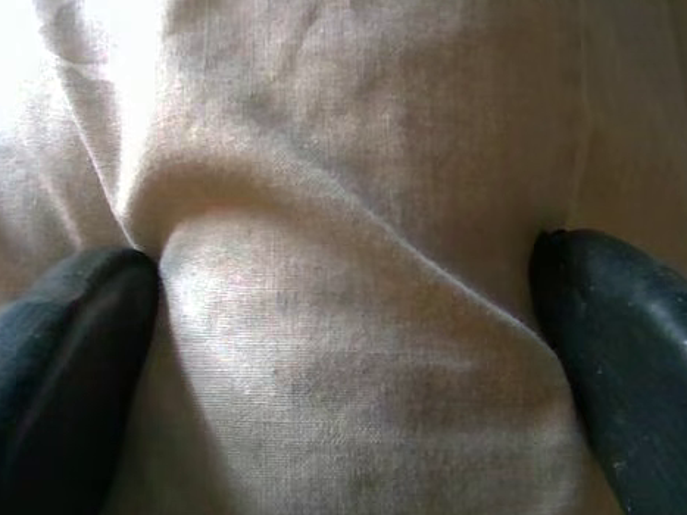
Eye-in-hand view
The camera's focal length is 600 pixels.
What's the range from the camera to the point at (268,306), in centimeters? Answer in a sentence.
Looking through the camera, the point at (268,306) is about 8.3 centimeters away.
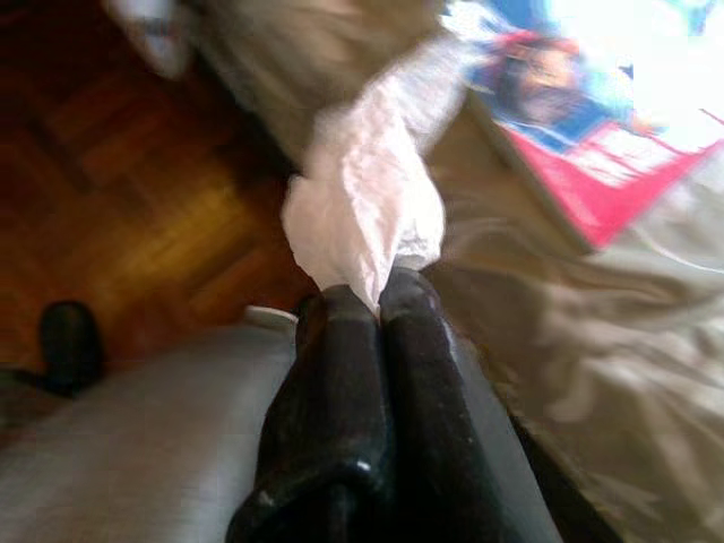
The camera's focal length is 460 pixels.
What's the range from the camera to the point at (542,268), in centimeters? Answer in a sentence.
Looking through the camera, the point at (542,268) is about 25.8 centimeters away.
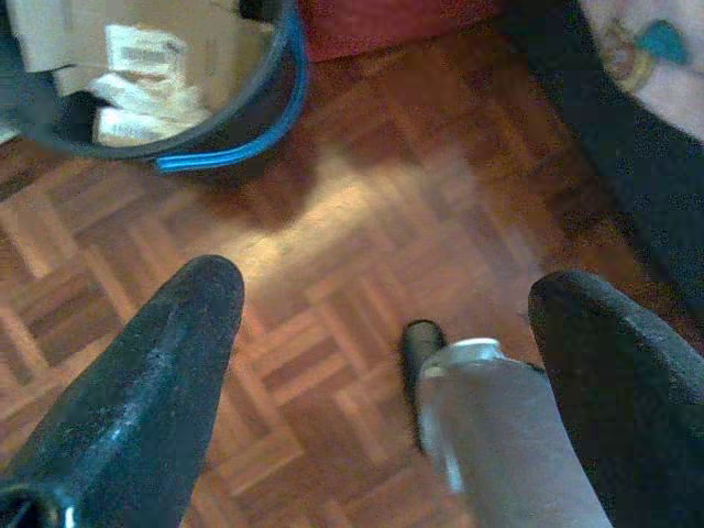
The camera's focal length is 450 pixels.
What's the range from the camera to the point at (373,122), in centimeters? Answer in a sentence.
Looking through the camera, the point at (373,122) is about 65.3 centimeters away.
